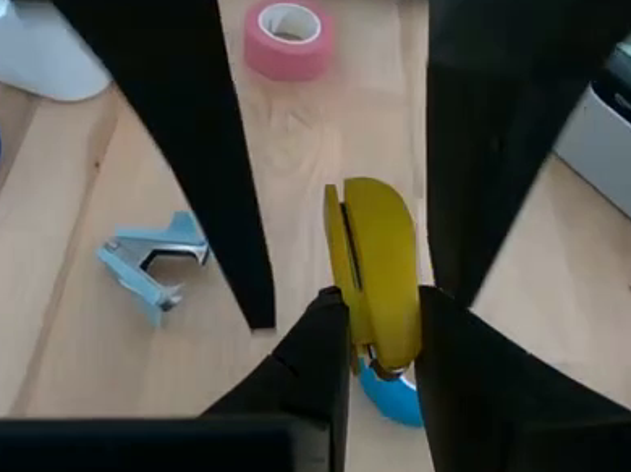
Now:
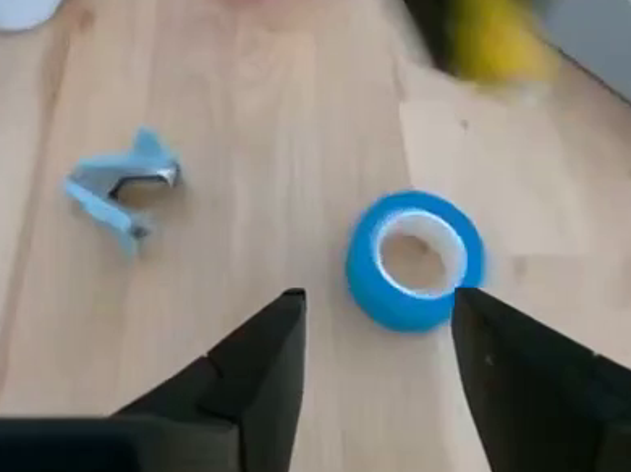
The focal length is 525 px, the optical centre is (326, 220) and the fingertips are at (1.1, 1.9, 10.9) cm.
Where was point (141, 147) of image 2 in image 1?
[176, 224]
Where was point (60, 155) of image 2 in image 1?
[97, 223]
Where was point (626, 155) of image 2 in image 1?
[626, 270]
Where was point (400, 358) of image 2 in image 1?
[402, 449]
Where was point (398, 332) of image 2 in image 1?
[403, 424]
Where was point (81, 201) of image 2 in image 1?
[113, 269]
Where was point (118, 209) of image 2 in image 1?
[148, 280]
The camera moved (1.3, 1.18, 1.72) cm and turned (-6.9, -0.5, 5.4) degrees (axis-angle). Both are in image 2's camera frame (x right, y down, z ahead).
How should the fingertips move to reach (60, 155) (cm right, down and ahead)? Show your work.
Match in image 1: (97, 223)
Lens distortion: small
With the camera's turn undone = (97, 223) rotated by (6.9, 0.5, -5.4) degrees = (100, 181)
Parallax in x = 100 - 60 = 40 px
Pixels from centre = 100 - 326 = -226 px
Depth = (focal length * move right - pixels from centre * move ahead) / parallax = (525 * 1.3 - (-226) * 1.72) / 40 = (682.5 - (-388.72)) / 40 = 1071.22 / 40 = 26.8 cm
Right of the camera = (x - centre x) * depth / focal length = (60 - 326) * 26.8 / 525 = -13.6 cm
Down from the camera = (y - centre y) * depth / focal length = (155 - 220) * 26.8 / 525 = -3.3 cm
Offset = (right, down, depth) - fingertips = (-13.6, -3.3, 26.8) - (1.1, 1.9, 10.9) = (-14.7, -5.2, 15.9) cm
Would closing now pinch that exact spot? no
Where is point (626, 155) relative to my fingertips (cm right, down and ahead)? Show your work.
Match in image 1: (626, 270)
Lens distortion: small
With the camera's turn undone = (626, 270) rotated by (6.9, 0.5, -5.4) degrees = (632, 178)
Parallax in y = 178 - 155 = 23 px
Pixels from centre = 178 - 220 = -42 px
Depth = (focal length * move down - pixels from centre * move ahead) / parallax = (525 * 1.18 - (-42) * 1.72) / 23 = (619.5 - (-72.24)) / 23 = 691.74 / 23 = 30.1 cm
Right of the camera: about 17.4 cm
Down from the camera: about -3.8 cm
Offset = (right, down, depth) - fingertips = (17.4, -3.8, 30.1) - (1.1, 1.9, 10.9) = (16.3, -5.7, 19.2) cm
Would closing now pinch that exact spot? no
